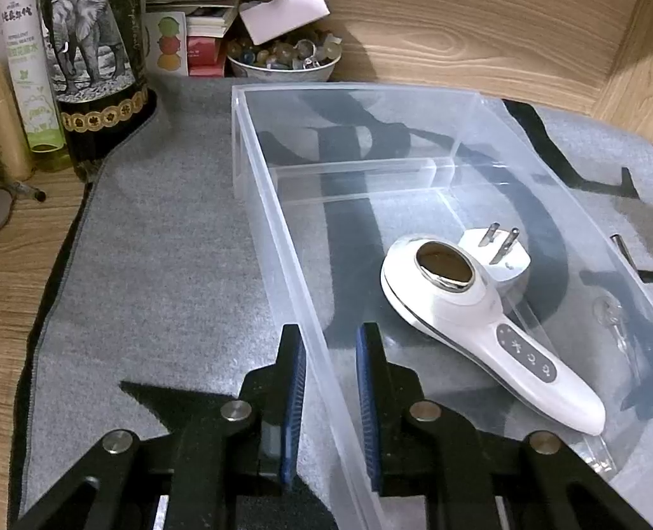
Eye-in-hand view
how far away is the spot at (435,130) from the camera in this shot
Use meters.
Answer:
0.245 m.
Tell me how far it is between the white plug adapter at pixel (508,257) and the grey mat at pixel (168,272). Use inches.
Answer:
7.5 in.
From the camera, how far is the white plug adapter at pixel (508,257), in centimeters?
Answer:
20.4 cm.
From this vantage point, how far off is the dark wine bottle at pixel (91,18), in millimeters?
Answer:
161 mm.
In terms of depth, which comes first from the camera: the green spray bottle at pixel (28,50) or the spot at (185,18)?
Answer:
The green spray bottle at pixel (28,50).
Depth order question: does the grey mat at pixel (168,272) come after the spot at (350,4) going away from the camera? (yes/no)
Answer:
No.
